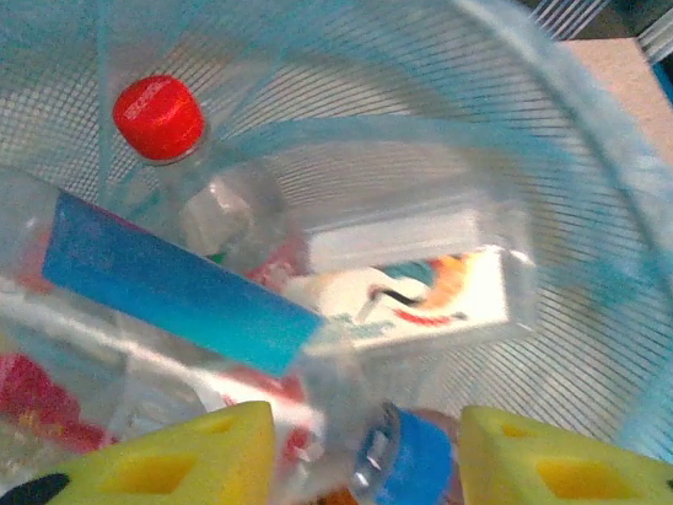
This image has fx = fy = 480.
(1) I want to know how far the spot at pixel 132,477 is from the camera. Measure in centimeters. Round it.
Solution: 7 centimeters.
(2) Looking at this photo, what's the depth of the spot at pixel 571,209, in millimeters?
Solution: Somewhere near 164 millimeters.
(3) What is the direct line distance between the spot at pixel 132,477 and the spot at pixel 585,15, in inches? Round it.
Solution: Just about 28 inches.
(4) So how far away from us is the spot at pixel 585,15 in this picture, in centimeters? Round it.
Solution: Around 60 centimeters.
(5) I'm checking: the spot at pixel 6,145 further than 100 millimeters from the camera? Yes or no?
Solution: Yes.
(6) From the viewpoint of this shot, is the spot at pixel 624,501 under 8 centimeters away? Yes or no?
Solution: Yes.
